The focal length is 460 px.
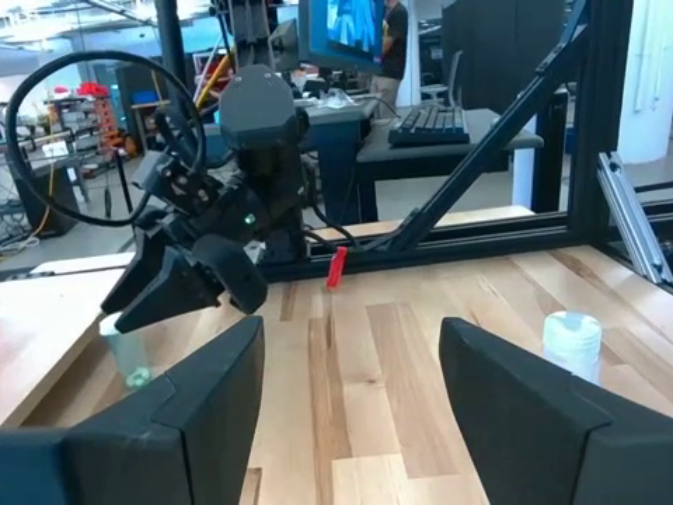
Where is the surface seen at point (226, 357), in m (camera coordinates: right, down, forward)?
(-0.020, 0.019, 0.080)

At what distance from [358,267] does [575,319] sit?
0.921 ft

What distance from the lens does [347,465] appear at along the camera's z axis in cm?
27.9

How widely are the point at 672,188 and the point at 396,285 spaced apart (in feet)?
1.45

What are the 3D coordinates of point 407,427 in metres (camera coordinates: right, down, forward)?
(0.047, 0.117, 0.305)

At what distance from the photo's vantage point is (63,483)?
34 mm

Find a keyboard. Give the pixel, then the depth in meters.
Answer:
(442, 126), 0.934 meters

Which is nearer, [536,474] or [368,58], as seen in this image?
[536,474]

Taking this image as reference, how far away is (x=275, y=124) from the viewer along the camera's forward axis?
13.31 inches

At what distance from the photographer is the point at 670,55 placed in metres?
3.32

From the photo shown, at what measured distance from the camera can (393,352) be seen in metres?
0.39

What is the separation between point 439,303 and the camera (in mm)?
458

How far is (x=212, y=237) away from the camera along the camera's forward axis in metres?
0.33

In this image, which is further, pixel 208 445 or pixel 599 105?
pixel 599 105

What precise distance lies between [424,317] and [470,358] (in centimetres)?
35.1

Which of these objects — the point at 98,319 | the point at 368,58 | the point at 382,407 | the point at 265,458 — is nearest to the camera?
the point at 265,458

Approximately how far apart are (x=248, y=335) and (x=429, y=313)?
36.9cm

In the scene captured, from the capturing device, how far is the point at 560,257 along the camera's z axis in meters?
0.53

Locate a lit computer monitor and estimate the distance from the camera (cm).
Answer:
[344,28], 100.5 cm
